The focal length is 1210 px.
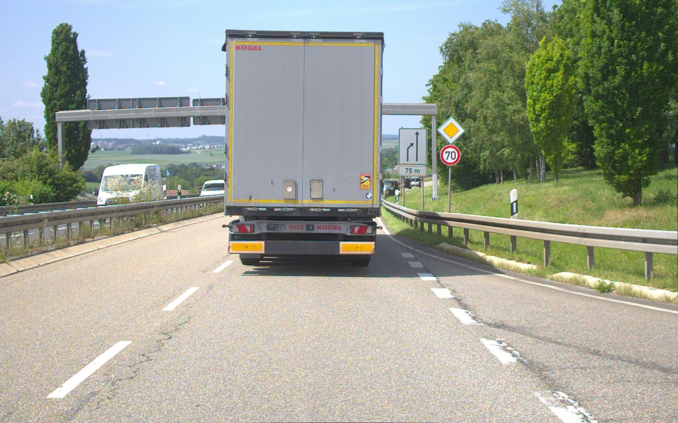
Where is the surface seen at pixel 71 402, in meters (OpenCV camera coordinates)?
(-1.87, 1.37, 8.51)

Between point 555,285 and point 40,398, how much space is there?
1126 centimetres

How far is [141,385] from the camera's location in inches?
364

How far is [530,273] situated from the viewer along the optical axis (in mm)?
20631

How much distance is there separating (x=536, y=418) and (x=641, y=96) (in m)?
25.4

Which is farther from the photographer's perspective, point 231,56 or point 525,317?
point 231,56

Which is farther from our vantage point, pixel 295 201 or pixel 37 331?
pixel 295 201

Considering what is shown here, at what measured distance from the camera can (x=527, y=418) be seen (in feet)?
26.4

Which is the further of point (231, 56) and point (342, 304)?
point (231, 56)

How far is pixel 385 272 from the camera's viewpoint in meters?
21.1

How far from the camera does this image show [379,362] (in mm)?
10621

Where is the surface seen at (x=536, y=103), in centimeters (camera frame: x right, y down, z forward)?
(1058, -551, 6426)

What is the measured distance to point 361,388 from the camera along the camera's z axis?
30.2ft

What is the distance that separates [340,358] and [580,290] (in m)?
7.88

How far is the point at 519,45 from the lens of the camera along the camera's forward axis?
64202mm

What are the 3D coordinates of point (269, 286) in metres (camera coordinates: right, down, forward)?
(-1.02, 1.20, 18.48)

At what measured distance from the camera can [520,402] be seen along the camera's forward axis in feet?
28.5

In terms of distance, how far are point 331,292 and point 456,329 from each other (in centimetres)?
435

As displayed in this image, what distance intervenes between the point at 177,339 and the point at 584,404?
463cm

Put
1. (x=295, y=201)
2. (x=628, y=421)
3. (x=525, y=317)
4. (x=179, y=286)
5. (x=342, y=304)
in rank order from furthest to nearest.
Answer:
(x=295, y=201)
(x=179, y=286)
(x=342, y=304)
(x=525, y=317)
(x=628, y=421)

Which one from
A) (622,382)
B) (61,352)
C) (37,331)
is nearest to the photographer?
(622,382)

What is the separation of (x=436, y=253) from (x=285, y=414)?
18.6 metres

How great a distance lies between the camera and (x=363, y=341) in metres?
12.0
